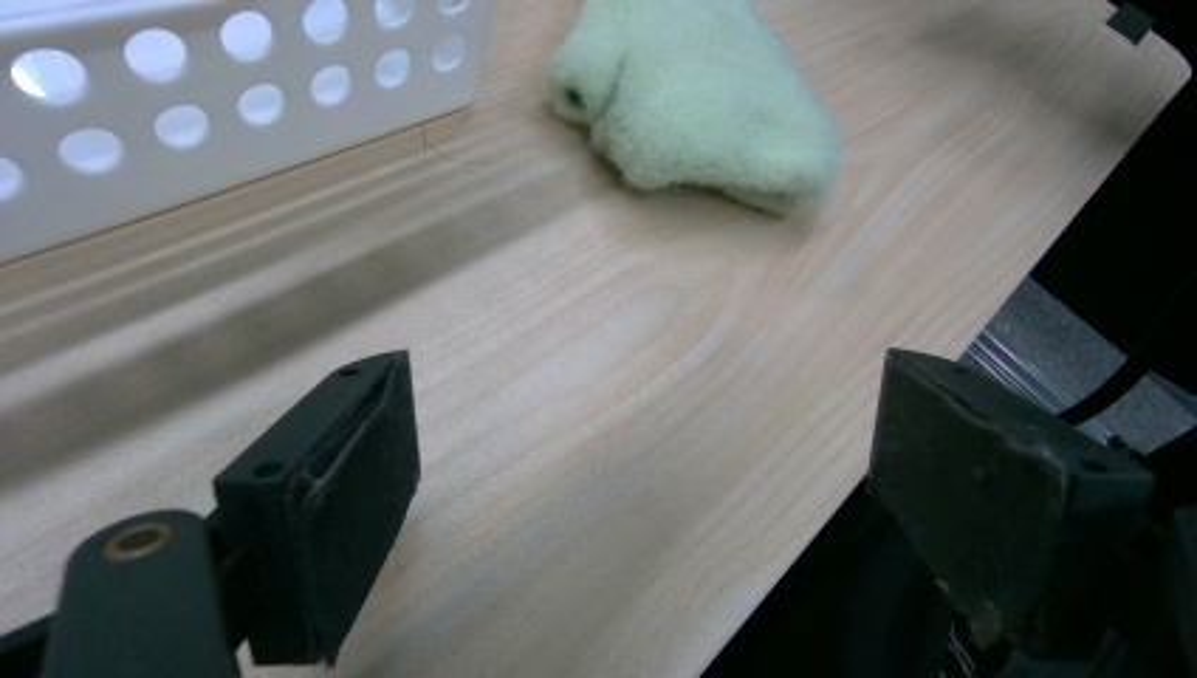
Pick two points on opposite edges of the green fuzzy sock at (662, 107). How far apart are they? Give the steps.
Real span ≈ 7.7 cm
Opposite edges: (554, 107), (820, 107)
Span in the image = 820 - 554 = 266 px
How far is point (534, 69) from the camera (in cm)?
18.7
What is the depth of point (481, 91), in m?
0.175
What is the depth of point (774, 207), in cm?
17.7
